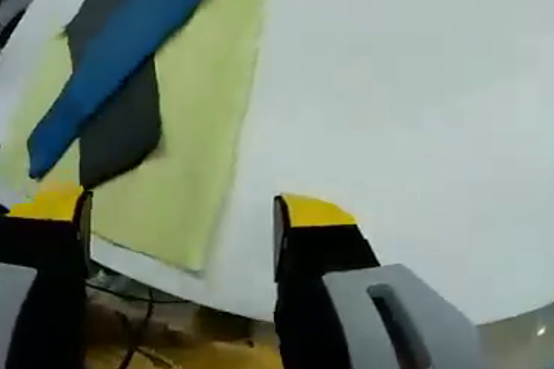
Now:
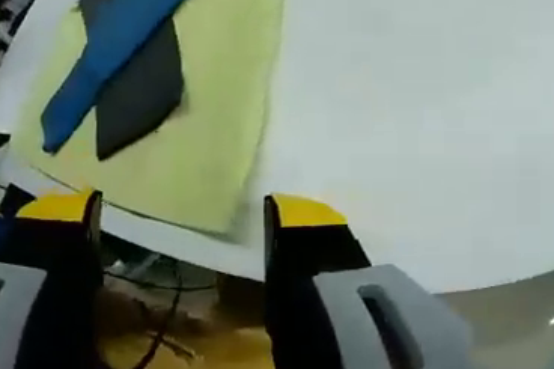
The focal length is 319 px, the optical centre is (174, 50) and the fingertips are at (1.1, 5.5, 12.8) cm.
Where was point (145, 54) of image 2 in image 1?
[128, 90]
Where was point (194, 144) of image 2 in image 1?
[171, 183]
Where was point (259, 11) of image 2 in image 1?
[236, 58]
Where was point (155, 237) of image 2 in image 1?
[135, 266]
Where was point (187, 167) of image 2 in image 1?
[164, 206]
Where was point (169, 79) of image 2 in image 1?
[149, 119]
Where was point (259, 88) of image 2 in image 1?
[233, 137]
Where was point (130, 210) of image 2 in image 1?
[112, 241]
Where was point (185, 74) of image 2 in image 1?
[163, 117]
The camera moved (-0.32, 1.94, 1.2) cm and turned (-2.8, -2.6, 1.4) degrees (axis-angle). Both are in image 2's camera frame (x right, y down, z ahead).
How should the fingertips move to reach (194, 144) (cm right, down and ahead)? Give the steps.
Same point in image 1: (171, 183)
Lens distortion: too large to triangulate
Depth ≈ 17.0 cm
Right of the camera = (x − centre x) × depth ÷ focal length = (194 − 174) × 17.0 ÷ 319 = 1.1 cm
Down from the camera = (y − centre y) × depth ÷ focal length = (144 − 50) × 17.0 ÷ 319 = 5.0 cm
From the fingertips = (right, down, depth) − fingertips = (1.1, 5.0, 17.0) − (1.1, 5.5, 12.8) = (0.0, -0.5, 4.2) cm
Is that point where the fingertips would close? no
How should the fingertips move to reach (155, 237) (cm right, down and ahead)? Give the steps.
Same point in image 1: (135, 266)
Lens distortion: too large to triangulate
Depth ≈ 15.1 cm
Right of the camera ≈ -1.0 cm
Down from the camera ≈ 10.0 cm
From the fingertips = (right, down, depth) − fingertips = (-1.0, 10.0, 15.1) − (1.1, 5.5, 12.8) = (-2.1, 4.5, 2.3) cm
Is that point where the fingertips would close? no
